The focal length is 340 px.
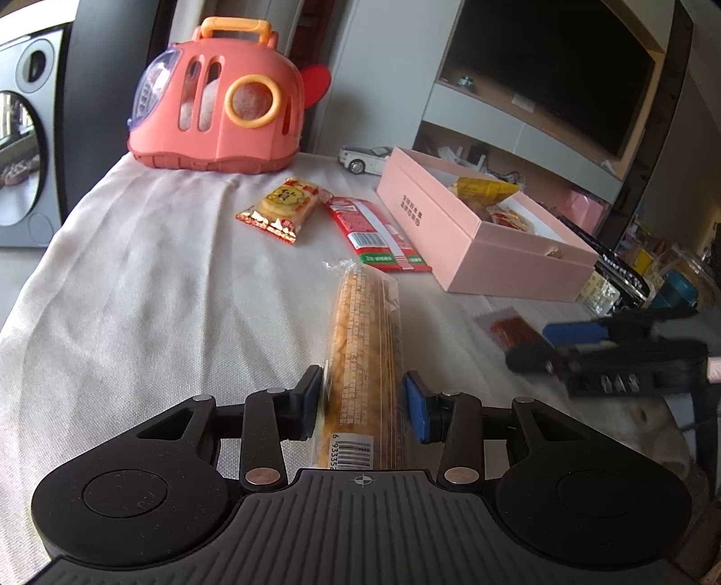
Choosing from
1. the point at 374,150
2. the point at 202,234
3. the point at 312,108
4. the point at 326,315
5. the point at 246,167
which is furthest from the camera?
the point at 312,108

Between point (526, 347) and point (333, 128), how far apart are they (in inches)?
55.88

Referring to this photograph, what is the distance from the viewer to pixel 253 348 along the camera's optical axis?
0.175 metres

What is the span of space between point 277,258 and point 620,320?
279mm

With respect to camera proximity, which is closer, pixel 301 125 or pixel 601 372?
pixel 601 372

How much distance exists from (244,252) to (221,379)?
0.118 meters

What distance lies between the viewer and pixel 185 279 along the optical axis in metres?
0.199

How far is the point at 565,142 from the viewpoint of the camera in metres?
1.680

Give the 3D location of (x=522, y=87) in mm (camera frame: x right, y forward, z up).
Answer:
(902, 1461, 1174)

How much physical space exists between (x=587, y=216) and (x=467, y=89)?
1370 mm

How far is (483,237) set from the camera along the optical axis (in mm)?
249

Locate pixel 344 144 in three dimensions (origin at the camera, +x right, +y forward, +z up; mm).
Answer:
(-72, 1420, 691)

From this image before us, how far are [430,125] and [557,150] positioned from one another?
803mm

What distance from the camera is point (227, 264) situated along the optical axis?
225mm

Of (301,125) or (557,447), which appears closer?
(557,447)

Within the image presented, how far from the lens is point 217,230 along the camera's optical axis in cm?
25.3

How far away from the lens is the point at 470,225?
0.249 metres

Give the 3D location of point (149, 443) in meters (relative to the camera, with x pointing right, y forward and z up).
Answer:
(-0.050, 0.063, -0.035)

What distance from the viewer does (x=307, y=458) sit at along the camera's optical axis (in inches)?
4.97

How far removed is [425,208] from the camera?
0.309 m

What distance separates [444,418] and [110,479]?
9.3cm

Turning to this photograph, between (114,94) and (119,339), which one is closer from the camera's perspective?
(119,339)

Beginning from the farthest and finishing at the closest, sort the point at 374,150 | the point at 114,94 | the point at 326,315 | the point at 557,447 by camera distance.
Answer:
1. the point at 114,94
2. the point at 374,150
3. the point at 326,315
4. the point at 557,447
